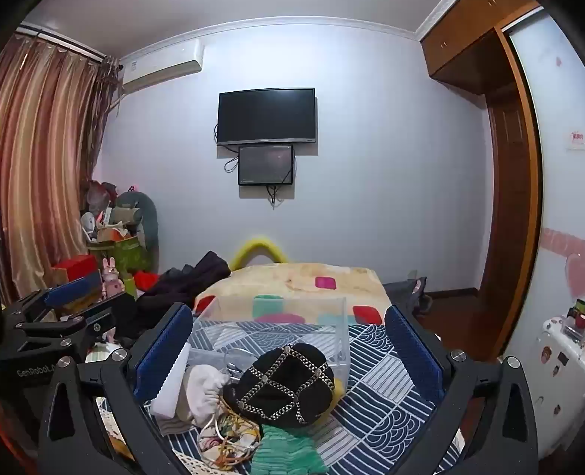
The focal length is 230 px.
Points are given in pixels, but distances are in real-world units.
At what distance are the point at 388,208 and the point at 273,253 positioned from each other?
950 mm

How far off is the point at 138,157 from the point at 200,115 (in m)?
0.680

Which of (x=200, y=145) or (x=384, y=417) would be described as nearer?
(x=384, y=417)

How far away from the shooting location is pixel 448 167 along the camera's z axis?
1.569 metres

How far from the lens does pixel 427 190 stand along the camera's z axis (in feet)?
5.317

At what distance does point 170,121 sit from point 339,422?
2.107 m

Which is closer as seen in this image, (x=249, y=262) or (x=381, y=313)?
(x=381, y=313)

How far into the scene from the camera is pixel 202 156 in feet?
5.317

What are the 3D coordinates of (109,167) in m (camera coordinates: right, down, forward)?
(-1.757, -0.692, 1.635)

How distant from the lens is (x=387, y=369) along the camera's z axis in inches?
11.66

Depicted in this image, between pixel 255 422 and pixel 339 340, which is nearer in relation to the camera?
pixel 255 422

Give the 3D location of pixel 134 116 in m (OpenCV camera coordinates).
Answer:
(-1.443, -1.131, 1.541)

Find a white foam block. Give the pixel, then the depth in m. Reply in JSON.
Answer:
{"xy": [171, 383], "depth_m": 0.211}

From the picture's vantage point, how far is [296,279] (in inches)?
36.36

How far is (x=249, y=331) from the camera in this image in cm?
43.2

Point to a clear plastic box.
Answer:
(279,331)

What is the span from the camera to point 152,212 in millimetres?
1623

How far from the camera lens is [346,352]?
0.267 m

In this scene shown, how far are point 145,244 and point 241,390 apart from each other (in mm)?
1732

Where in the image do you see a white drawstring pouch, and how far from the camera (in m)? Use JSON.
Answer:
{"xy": [204, 389], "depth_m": 0.233}
